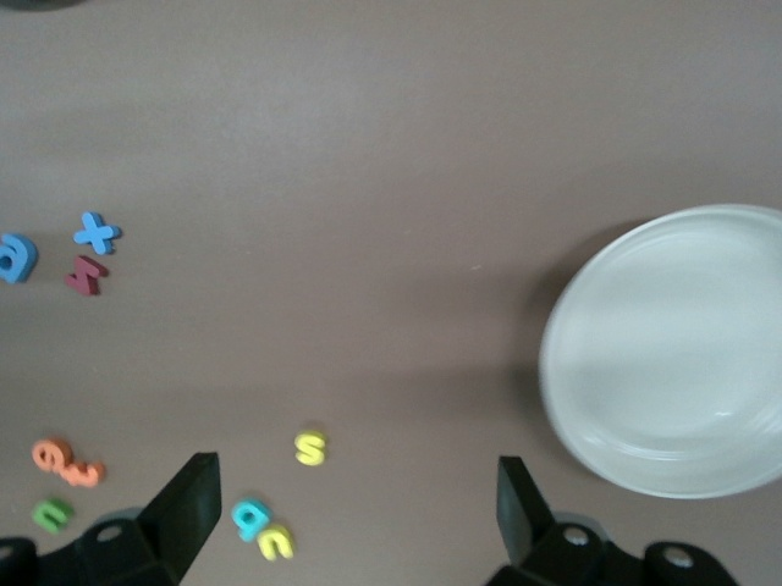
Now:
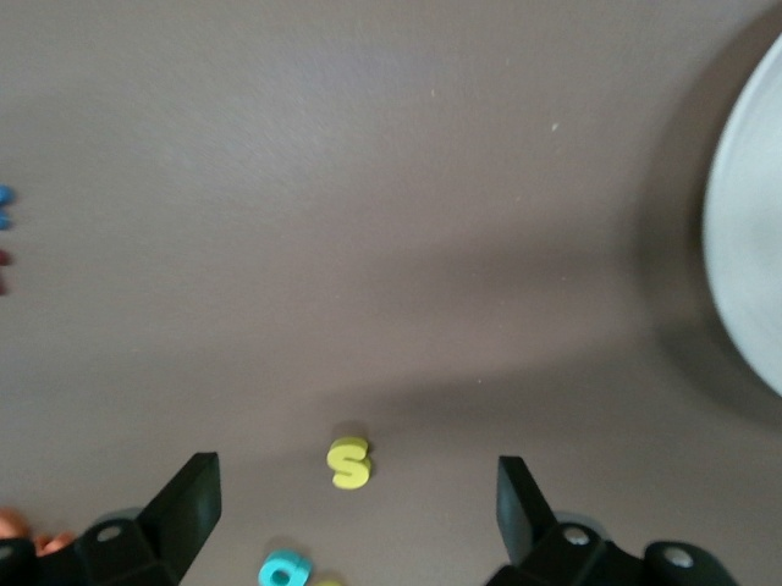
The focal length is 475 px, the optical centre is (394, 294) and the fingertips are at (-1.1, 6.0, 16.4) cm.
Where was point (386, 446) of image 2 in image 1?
[340, 439]
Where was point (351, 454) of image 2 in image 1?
[313, 442]
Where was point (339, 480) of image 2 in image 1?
[301, 457]
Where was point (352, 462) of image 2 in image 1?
[313, 448]
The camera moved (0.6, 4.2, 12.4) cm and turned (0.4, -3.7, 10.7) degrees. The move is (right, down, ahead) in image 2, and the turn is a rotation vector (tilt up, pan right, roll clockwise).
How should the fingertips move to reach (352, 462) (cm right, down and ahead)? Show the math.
Same point in image 1: (313, 448)
Lens distortion: small
With the camera's turn undone = (313, 448) rotated by (-0.4, 3.7, -10.7) degrees = (374, 460)
Disparity in x = 374 - 352 = 22 px
Pixels from centre = 374 - 394 = -20 px
Depth = (focal length * move right - pixels from centre * move ahead) / disparity = (475 * 0.6 - (-20) * 12.4) / 22 = (285 - (-248)) / 22 = 533 / 22 = 24.2 cm
Right of the camera = (x - centre x) * depth / focal length = (352 - 394) * 24.2 / 475 = -2.1 cm
Down from the camera = (y - centre y) * depth / focal length = (462 - 294) * 24.2 / 475 = 8.6 cm
From the fingertips = (right, down, depth) - fingertips = (-2.1, 8.6, 24.2) - (-1.1, 6.0, 16.4) = (-1.0, 2.6, 7.8) cm
Would closing now pinch that exact spot? no
